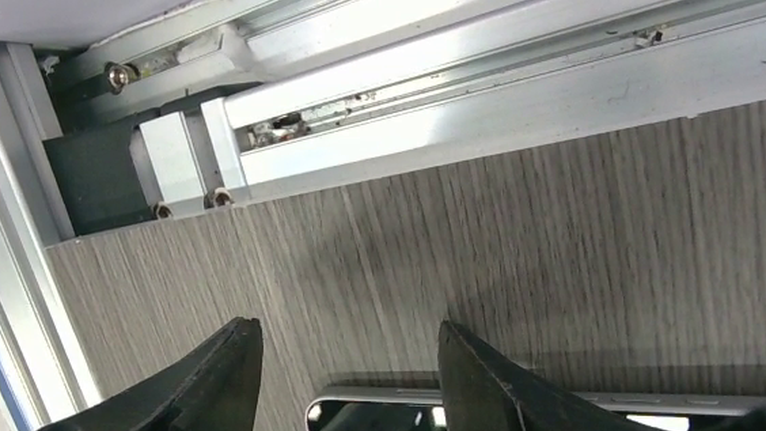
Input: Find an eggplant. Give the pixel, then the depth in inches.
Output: No eggplant in view, so I can't say.
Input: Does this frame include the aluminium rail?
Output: Yes.
